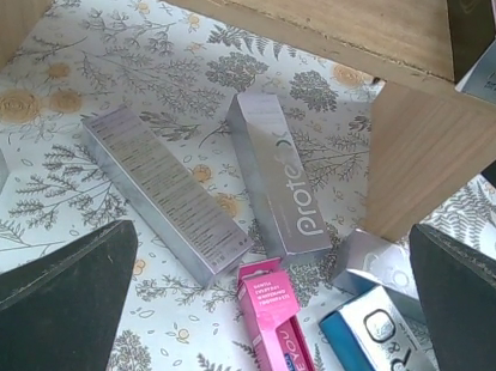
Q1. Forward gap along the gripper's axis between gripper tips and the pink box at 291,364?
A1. Around 31 millimeters.

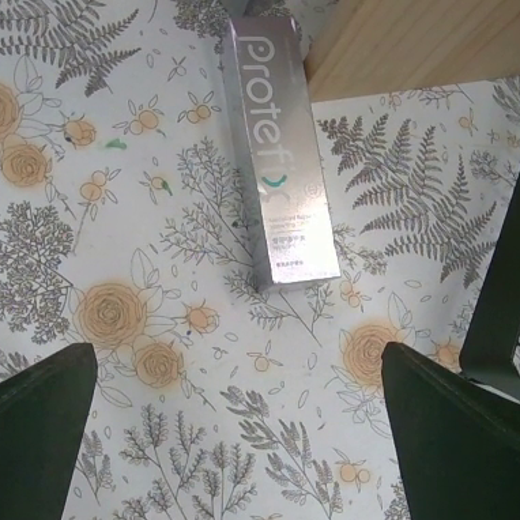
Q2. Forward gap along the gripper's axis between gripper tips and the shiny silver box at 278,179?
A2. Around 172 millimeters.

